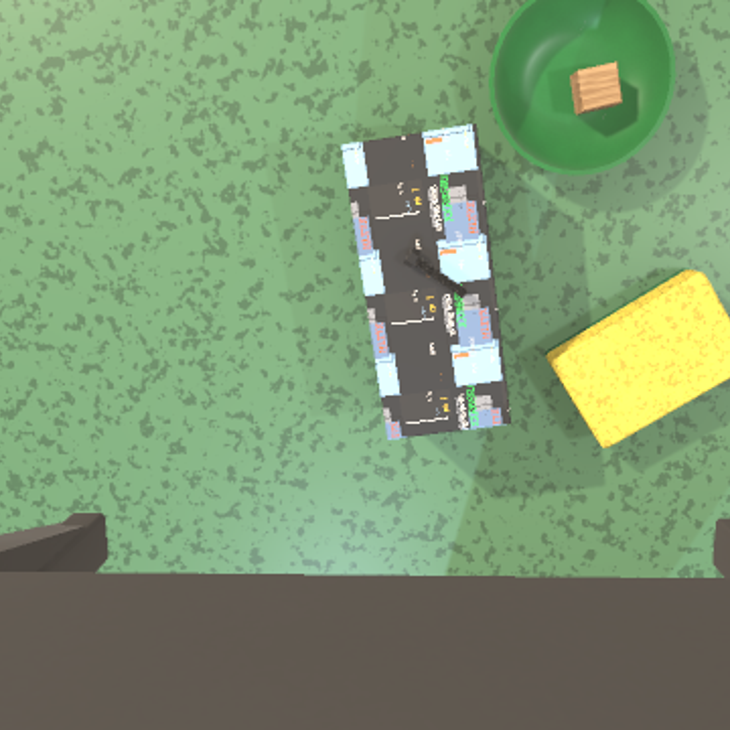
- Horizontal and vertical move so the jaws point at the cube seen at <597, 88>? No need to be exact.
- right by 0.11m; up by 0.13m
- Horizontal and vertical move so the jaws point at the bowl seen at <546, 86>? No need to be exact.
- right by 0.09m; up by 0.14m
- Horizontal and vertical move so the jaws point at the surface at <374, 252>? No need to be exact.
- left by 0.02m; up by 0.04m
